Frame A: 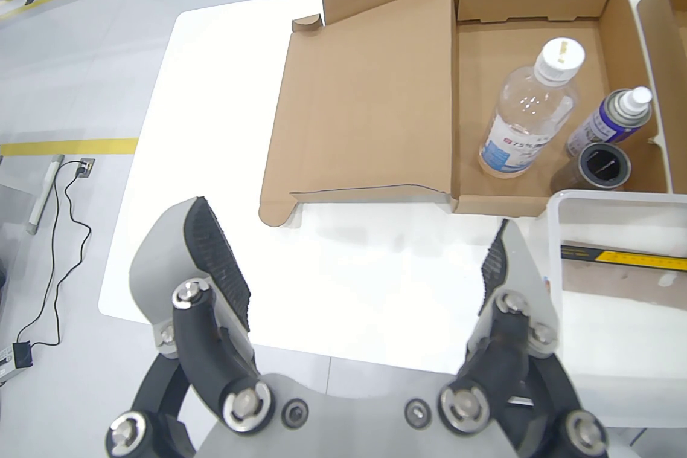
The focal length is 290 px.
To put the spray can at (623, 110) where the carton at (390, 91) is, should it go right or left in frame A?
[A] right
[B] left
[B]
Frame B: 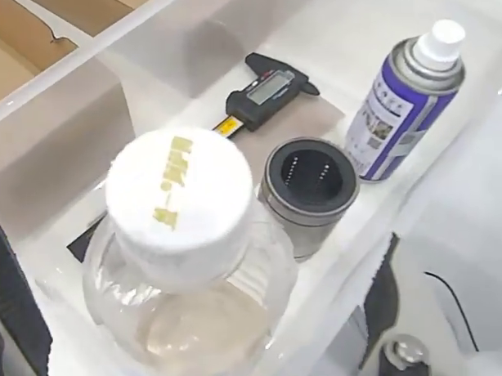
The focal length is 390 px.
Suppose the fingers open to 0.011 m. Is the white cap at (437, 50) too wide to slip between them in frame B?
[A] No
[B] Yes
[B]
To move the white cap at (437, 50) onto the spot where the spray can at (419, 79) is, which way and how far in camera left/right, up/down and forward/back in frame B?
Left: 0.005 m, then down: 0.012 m, then forward: 0.010 m.
